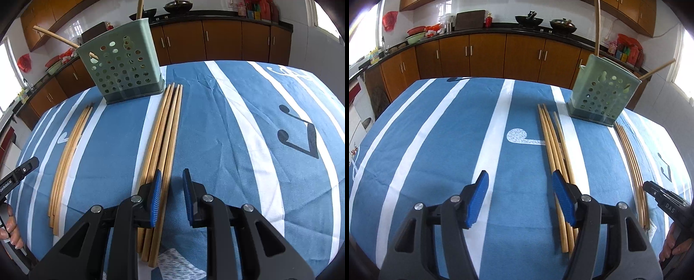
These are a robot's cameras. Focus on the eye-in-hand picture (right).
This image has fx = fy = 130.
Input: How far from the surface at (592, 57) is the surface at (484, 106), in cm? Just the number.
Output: 22.9
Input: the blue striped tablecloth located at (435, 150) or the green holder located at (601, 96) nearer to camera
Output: blue striped tablecloth
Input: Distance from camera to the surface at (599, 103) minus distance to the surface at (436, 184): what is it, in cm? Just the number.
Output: 9.8
